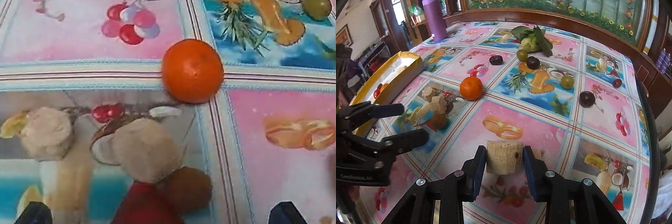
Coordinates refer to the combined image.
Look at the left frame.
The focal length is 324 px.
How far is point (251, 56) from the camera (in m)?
0.21
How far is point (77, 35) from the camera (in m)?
0.21
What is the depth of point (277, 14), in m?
0.25
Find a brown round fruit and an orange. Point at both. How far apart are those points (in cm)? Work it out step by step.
Brown round fruit: pixel (190, 189), depth ~ 15.6 cm
Orange: pixel (192, 70), depth ~ 16.5 cm
Gap across the image ~ 5.9 cm
Depth gap = 16.5 - 15.6 = 0.9 cm
Straight-line distance = sqrt(gap across the image**2 + depth gap**2) = sqrt(5.9**2 + 0.9**2) = 6.0 cm
